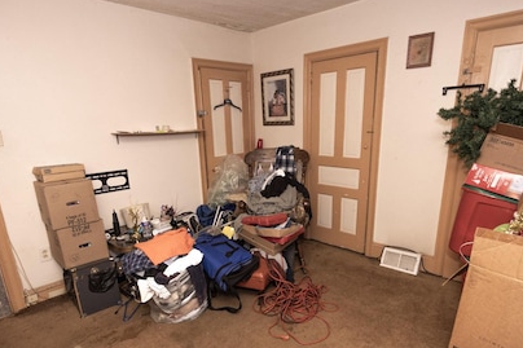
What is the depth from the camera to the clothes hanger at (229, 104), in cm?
359.0
